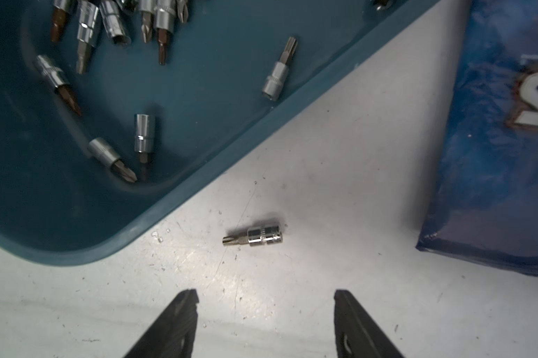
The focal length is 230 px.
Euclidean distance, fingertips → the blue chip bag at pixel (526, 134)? 145 millimeters
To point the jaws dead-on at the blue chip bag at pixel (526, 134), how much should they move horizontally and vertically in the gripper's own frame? 127 millimeters to the right, 51 millimeters up
